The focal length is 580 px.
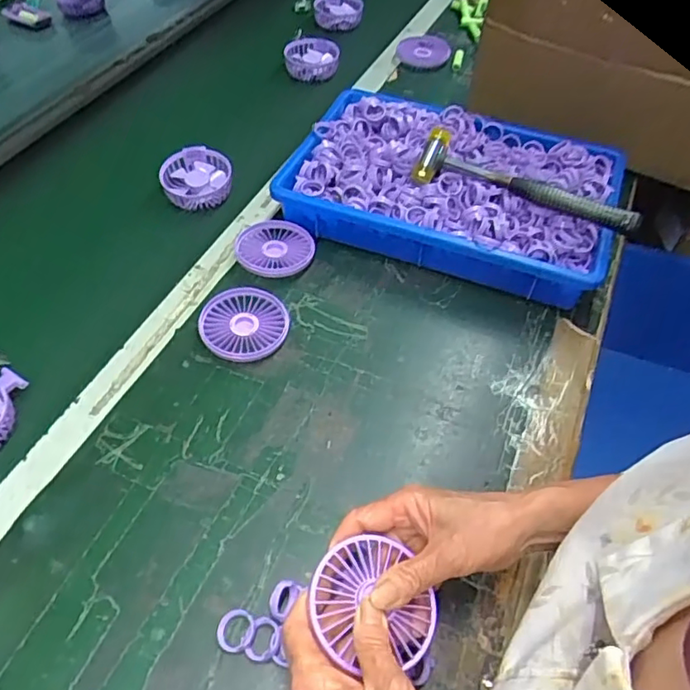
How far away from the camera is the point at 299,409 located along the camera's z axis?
0.542 metres

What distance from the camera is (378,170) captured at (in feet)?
2.193

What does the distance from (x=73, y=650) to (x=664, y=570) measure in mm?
386

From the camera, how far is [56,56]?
106.1cm

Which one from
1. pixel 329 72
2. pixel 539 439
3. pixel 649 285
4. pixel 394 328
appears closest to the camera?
pixel 539 439

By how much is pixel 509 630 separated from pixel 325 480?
181mm

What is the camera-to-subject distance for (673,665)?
0.754 ft

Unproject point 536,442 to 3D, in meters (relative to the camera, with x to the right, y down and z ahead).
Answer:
(0.175, 0.089, 0.534)

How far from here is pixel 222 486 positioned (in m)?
0.492

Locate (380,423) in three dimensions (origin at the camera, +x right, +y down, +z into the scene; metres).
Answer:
(0.032, 0.072, 0.537)

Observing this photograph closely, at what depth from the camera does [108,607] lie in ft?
1.419

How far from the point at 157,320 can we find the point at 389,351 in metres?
0.241

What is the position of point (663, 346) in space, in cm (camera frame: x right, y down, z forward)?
(62.7, 0.2, 115.1)

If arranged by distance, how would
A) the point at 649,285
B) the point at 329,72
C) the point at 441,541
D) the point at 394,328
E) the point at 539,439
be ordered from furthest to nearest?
1. the point at 649,285
2. the point at 329,72
3. the point at 394,328
4. the point at 539,439
5. the point at 441,541

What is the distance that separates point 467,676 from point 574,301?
389 millimetres

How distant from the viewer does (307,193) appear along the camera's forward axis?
0.673 meters

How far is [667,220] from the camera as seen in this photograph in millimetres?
941

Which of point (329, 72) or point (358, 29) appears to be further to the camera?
point (358, 29)

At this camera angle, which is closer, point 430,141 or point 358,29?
point 430,141

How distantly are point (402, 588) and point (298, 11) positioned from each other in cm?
111.8

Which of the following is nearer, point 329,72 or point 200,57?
point 329,72

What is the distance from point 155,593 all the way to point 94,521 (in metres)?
0.080

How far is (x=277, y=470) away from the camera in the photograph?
50.5 centimetres
